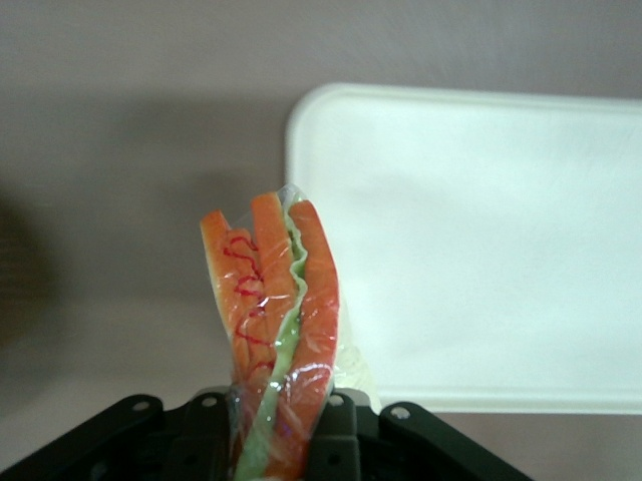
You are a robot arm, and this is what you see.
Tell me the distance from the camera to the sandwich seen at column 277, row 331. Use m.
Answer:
about 0.126 meters
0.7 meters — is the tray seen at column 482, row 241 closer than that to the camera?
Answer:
yes
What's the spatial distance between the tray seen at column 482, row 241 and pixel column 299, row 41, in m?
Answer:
about 0.191 meters
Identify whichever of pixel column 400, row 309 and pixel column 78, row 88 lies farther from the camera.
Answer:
pixel column 400, row 309
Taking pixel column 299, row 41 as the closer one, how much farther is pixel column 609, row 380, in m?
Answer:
about 0.119 meters
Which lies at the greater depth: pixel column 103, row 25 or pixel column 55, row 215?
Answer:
pixel column 55, row 215
